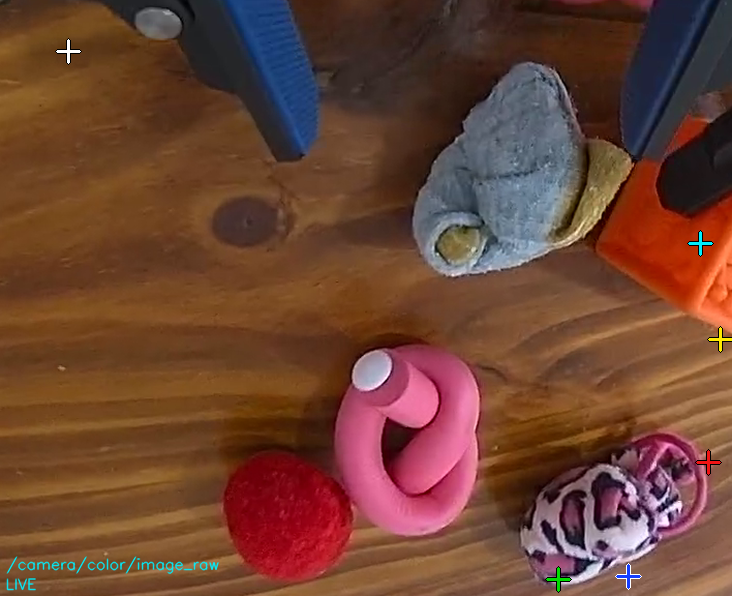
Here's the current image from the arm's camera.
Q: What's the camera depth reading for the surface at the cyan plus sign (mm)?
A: 151 mm
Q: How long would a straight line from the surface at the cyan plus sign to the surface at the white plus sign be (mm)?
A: 177 mm
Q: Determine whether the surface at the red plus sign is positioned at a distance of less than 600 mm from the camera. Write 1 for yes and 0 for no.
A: 1
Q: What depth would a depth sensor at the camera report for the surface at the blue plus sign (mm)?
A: 270 mm
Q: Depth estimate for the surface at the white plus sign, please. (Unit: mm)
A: 147 mm
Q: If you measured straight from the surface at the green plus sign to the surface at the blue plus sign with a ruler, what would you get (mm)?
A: 90 mm
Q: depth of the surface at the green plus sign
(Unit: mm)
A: 208 mm
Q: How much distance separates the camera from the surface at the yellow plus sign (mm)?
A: 223 mm
